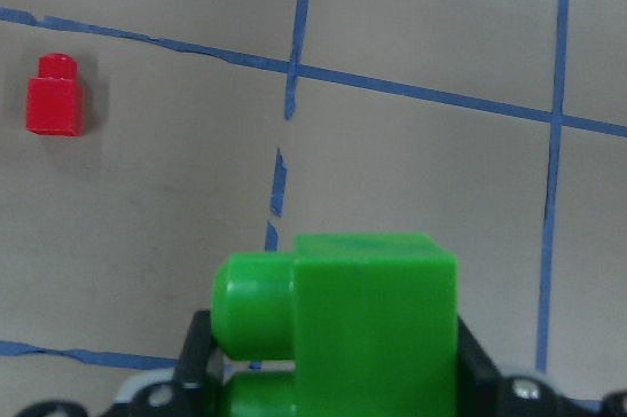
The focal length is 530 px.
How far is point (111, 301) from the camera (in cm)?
39.0
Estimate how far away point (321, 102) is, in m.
0.433
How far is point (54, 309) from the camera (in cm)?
38.3
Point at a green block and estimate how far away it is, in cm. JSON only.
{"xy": [358, 307], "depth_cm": 12.6}
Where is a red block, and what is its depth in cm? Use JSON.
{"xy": [55, 92], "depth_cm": 37.0}
